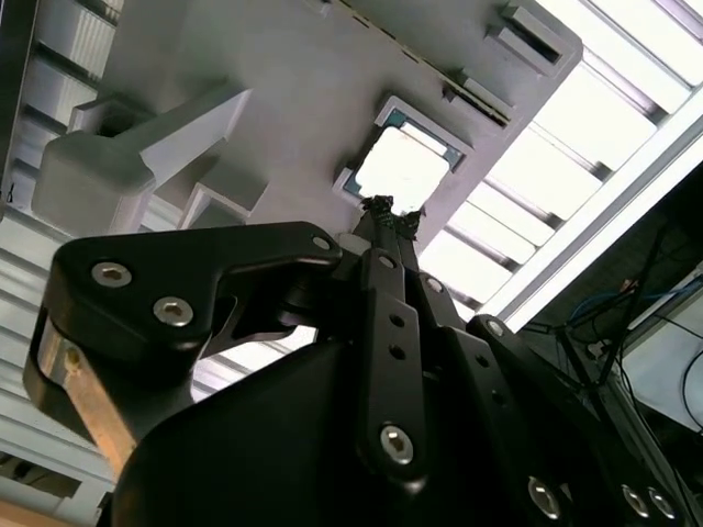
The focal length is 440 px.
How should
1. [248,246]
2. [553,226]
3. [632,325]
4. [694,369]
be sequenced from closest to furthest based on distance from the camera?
[248,246], [553,226], [632,325], [694,369]

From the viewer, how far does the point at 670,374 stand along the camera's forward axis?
49.12 inches

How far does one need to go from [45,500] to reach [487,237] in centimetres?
95.5

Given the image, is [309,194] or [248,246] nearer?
[248,246]

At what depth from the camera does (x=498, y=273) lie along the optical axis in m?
0.302

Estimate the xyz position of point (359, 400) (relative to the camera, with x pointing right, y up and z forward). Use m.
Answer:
(0.002, -0.022, 0.069)

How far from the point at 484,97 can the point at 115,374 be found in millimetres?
207

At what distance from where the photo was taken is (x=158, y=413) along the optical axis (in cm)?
6.8

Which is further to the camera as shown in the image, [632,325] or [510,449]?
[632,325]

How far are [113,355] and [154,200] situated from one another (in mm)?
245

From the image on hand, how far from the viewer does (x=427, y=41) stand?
0.226 meters

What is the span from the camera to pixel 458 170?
0.247 metres

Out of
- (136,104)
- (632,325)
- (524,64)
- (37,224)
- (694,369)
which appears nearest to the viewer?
(524,64)

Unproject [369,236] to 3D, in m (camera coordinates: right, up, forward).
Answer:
(0.007, 0.009, 0.151)

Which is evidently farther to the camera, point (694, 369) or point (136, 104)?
point (694, 369)

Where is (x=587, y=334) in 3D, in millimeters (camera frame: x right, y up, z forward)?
(708, -217, 1291)

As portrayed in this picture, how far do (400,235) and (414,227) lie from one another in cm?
1.4

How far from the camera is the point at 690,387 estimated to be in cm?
126.5

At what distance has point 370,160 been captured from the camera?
0.805ft

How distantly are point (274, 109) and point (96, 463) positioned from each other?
421mm

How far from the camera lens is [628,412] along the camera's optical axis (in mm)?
1046

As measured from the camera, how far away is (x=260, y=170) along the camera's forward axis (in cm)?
26.8

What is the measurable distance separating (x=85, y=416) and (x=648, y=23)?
28.9cm
